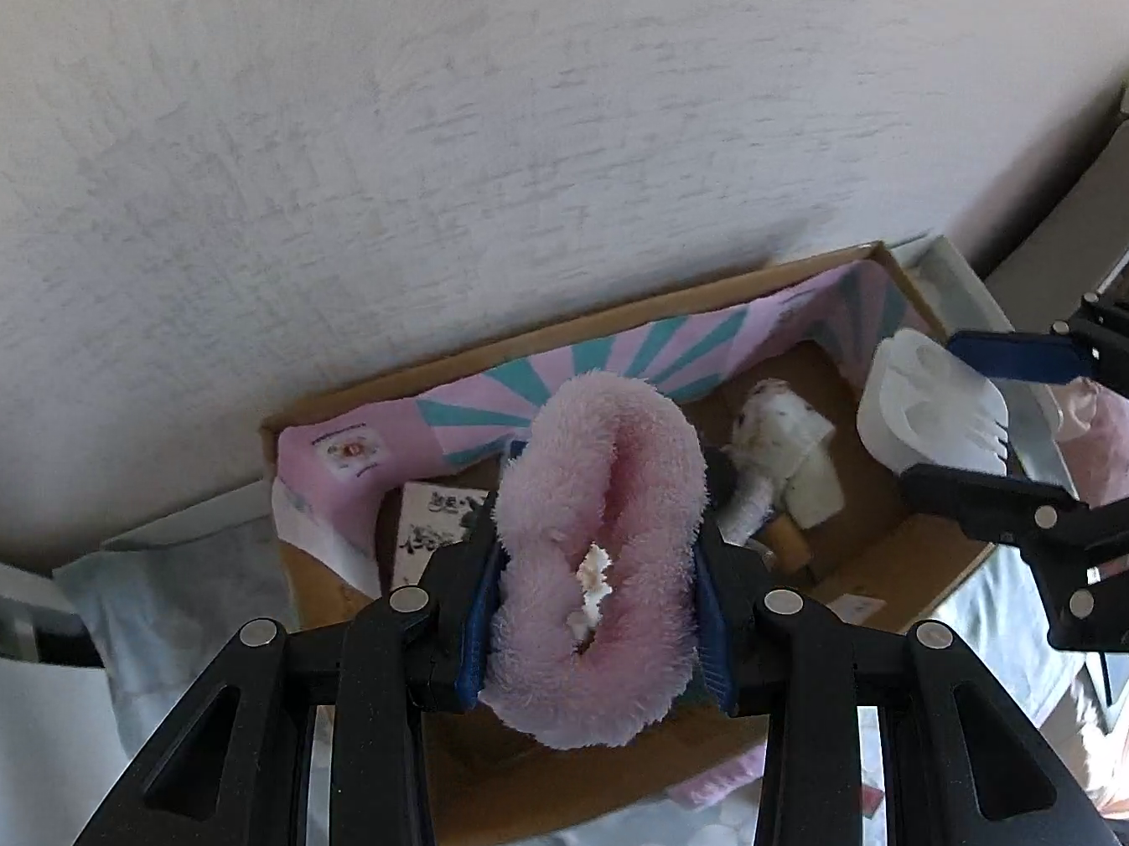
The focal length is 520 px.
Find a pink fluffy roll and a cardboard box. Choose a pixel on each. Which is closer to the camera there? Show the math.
Pink fluffy roll: at (608, 472), depth ≈ 10.8 cm
Cardboard box: at (478, 763), depth ≈ 19.7 cm
Depths: 10.8 < 19.7
Closer: pink fluffy roll
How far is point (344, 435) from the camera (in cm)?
19.3
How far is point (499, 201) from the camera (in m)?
0.161
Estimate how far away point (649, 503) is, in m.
0.100
